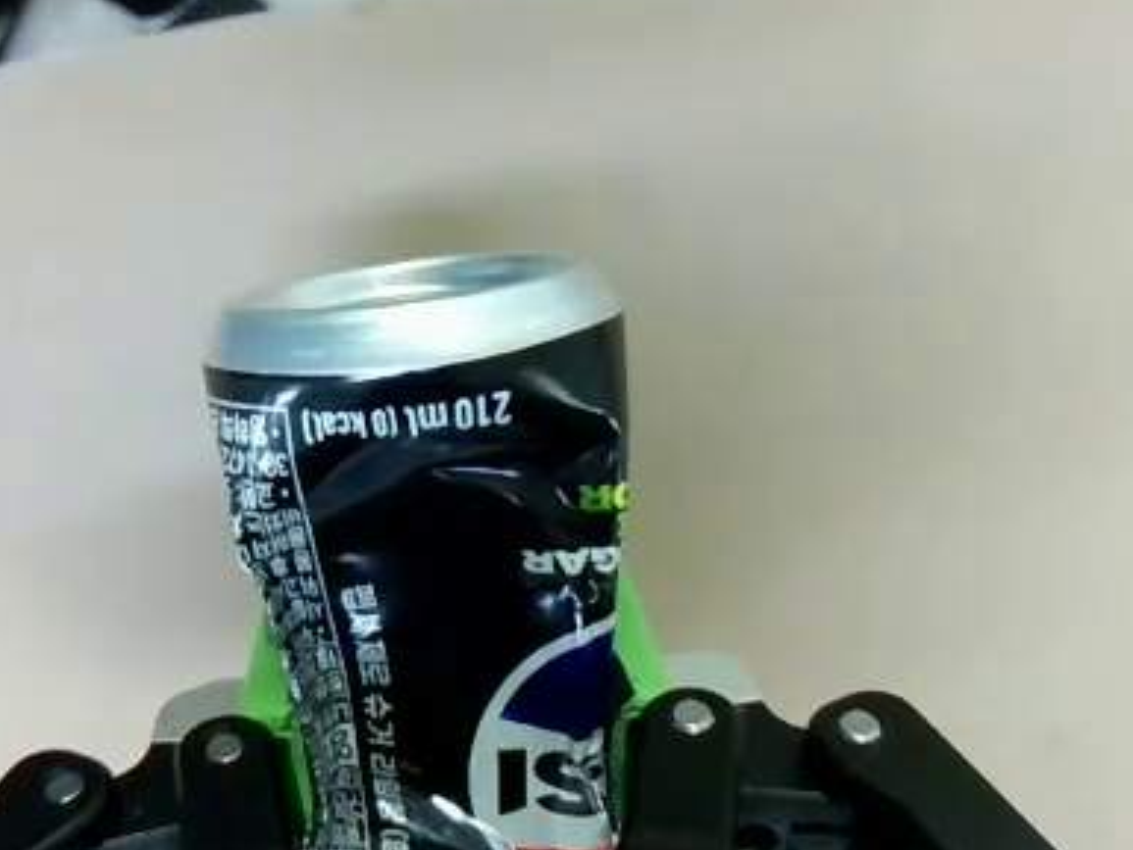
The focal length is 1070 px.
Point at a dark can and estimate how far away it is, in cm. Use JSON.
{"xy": [419, 416], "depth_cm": 10.6}
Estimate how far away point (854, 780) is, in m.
0.096
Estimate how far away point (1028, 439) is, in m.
0.200
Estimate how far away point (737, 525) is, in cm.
20.4
